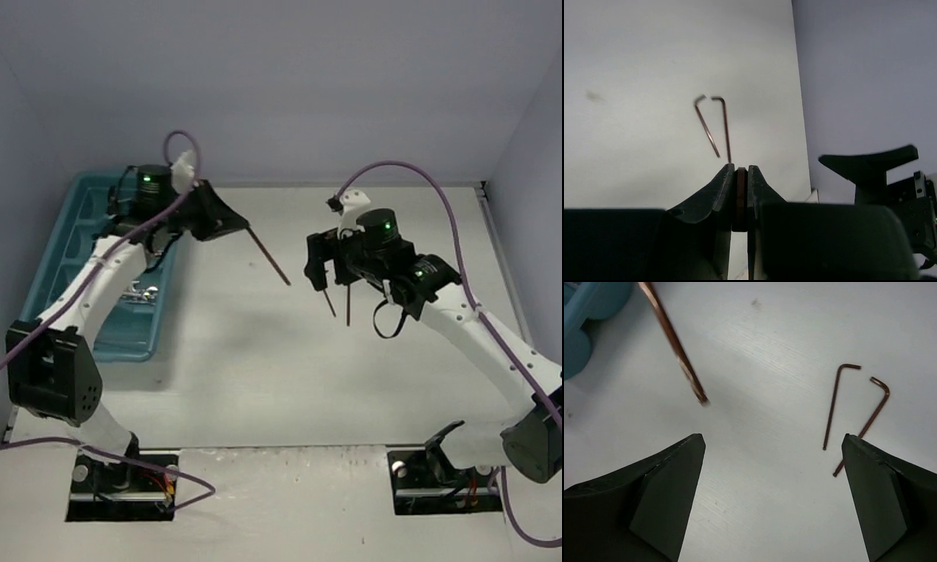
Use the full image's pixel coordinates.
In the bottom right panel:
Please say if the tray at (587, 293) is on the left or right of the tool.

Left.

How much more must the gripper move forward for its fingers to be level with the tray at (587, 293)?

250 mm.

